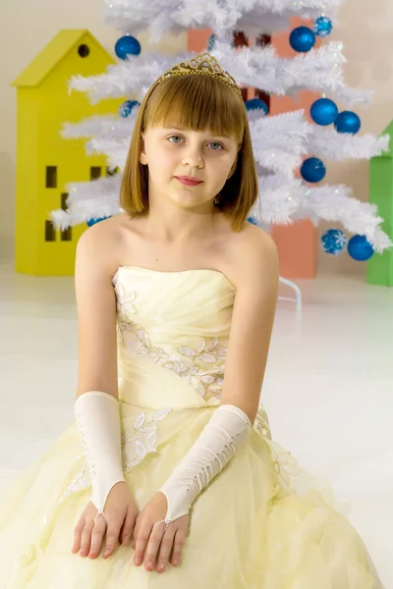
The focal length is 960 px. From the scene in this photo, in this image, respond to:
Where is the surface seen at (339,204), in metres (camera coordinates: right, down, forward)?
(0.50, -0.32, 3.38)

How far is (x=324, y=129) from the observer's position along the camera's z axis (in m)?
3.48

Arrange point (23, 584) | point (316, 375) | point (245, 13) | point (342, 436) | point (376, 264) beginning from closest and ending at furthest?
point (23, 584), point (342, 436), point (316, 375), point (245, 13), point (376, 264)

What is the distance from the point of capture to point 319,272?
4.72 meters

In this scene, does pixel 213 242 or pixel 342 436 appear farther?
pixel 342 436

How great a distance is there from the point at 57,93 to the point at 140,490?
11.2 feet

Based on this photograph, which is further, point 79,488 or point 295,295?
point 295,295

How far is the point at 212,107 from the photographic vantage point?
3.86ft

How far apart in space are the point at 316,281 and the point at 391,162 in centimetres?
63

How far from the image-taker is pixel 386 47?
454 cm

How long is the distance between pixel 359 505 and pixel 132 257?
0.68m

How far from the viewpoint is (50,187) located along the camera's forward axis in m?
4.31

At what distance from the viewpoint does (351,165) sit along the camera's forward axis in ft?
15.3

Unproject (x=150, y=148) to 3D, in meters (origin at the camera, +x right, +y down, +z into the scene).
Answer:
(-0.06, -0.18, 1.21)

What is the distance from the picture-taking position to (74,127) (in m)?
3.65

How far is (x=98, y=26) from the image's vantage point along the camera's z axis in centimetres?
486

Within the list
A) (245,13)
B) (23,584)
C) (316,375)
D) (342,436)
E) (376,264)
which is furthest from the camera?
(376,264)

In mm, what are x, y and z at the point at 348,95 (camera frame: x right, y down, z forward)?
(556, -729, 3529)

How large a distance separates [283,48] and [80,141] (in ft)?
3.45

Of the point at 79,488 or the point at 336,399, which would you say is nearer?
the point at 79,488

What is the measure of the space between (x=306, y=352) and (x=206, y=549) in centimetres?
180

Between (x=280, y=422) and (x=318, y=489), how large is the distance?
2.21 ft

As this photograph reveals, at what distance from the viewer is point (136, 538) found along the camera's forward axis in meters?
1.02
